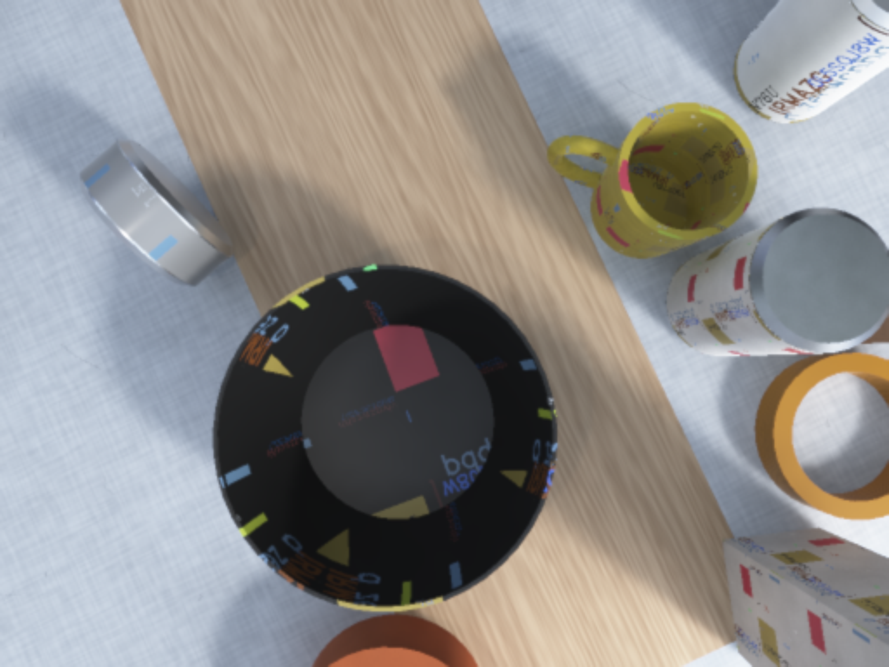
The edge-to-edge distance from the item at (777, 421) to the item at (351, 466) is 14.4 cm.
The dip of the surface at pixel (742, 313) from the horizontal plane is 90°.
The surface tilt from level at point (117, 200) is 1°.
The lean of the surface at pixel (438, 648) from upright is 0°.
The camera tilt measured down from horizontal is 87°.
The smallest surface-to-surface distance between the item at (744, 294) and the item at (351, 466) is 9.5 cm.
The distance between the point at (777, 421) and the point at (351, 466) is 25.5 cm.
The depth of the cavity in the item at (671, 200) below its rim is 7.8 cm.
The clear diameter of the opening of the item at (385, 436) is 16.5 cm.
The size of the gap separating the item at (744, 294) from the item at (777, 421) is 2.5 cm.
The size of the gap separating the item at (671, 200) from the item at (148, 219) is 18.9 cm.
